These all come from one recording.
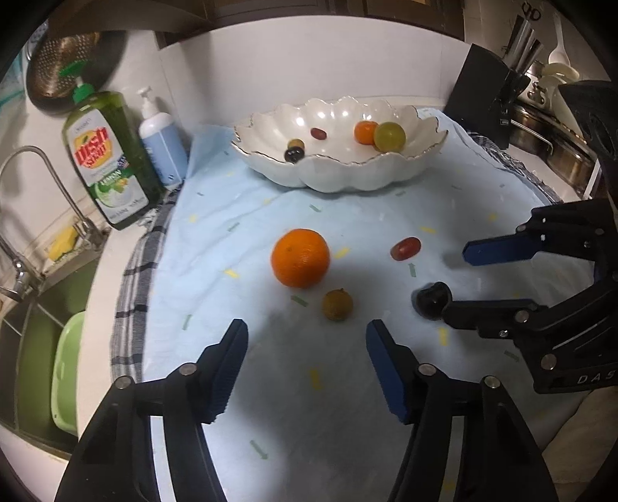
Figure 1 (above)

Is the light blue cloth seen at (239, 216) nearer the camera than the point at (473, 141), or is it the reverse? The light blue cloth seen at (239, 216)
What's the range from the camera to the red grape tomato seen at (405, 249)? 188 mm
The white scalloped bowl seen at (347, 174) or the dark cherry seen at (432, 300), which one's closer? The dark cherry
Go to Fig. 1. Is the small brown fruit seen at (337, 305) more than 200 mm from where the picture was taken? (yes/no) No
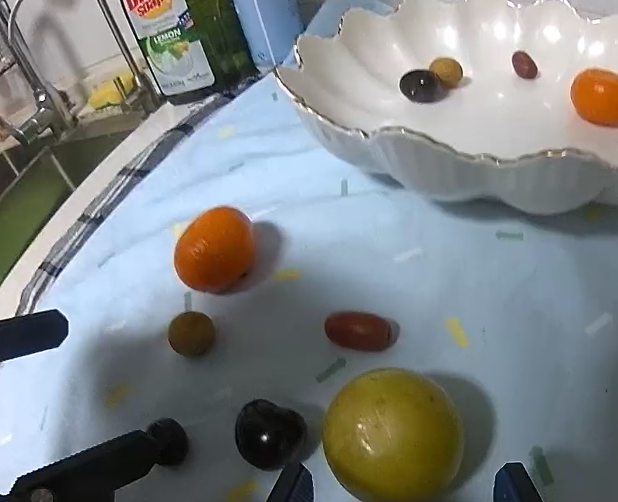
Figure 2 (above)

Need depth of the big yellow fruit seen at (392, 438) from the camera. 112 mm
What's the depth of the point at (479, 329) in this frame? 168 mm
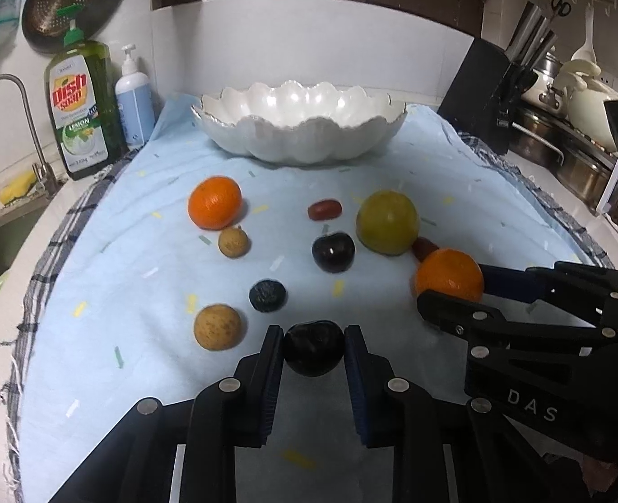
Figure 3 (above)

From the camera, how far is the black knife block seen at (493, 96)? 360 mm
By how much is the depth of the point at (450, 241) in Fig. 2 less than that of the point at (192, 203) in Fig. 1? 83 mm
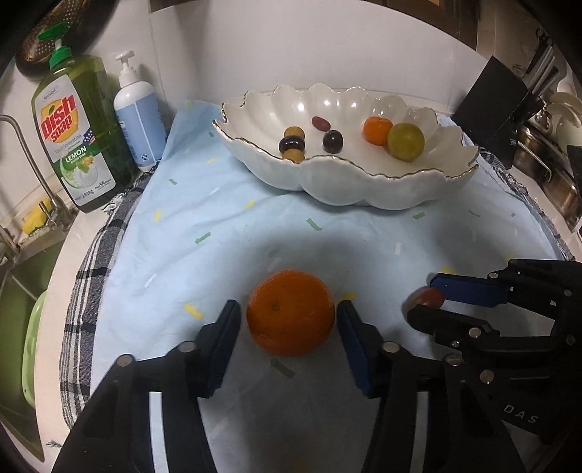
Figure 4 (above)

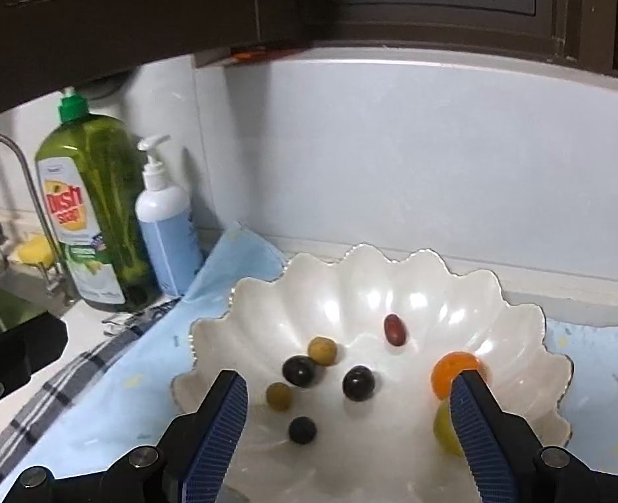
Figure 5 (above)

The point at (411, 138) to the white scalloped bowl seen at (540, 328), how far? 192 mm
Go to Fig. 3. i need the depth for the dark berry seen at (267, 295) 160 mm
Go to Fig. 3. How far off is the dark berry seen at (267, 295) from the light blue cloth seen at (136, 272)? 107 mm
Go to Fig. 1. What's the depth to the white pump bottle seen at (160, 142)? 271 mm
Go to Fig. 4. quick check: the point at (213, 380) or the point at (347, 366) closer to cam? The point at (213, 380)
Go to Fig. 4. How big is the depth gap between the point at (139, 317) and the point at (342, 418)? 36 mm
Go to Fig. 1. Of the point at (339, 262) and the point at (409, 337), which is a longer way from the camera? The point at (339, 262)
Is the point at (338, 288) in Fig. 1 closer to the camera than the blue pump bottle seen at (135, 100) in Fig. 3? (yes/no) Yes
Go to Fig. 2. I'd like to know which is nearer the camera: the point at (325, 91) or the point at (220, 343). The point at (220, 343)
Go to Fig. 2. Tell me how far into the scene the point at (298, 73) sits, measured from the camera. 265 mm
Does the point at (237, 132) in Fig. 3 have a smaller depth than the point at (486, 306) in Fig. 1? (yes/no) No
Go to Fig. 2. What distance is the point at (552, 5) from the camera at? 290 mm
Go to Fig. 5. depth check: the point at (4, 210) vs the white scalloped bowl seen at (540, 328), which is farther The point at (4, 210)
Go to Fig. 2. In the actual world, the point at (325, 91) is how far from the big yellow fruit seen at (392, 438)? 232 mm
